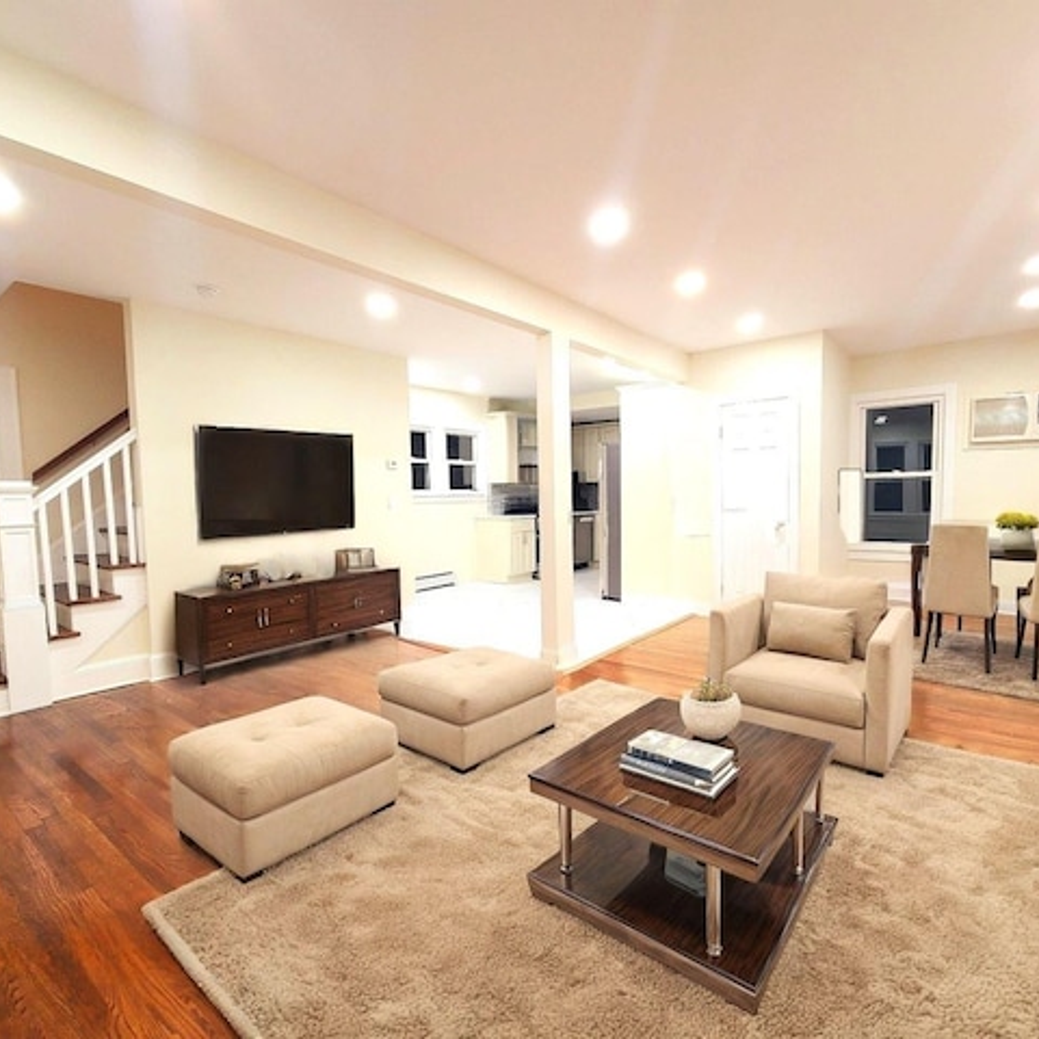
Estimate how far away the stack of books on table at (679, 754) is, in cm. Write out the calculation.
Opposite edges: (628, 741), (729, 766)
Physical size ≈ 32.8 cm
Size in the image = √((729 − 628)² + (766 − 741)²) = 104 px
Focal length ≈ 590 px
Depth = focal length × physical size / size in the image = 590 × 32.8 / 104 = 186.1 cm
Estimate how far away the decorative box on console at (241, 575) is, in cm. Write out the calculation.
Opposite edges: (216, 579), (261, 578)
Physical size ≈ 33.5 cm
Size in the image = √((261 − 216)² + (579 − 578)²) = 45 px
Depth = focal length × physical size / size in the image = 590 × 33.5 / 45 = 439.2 cm
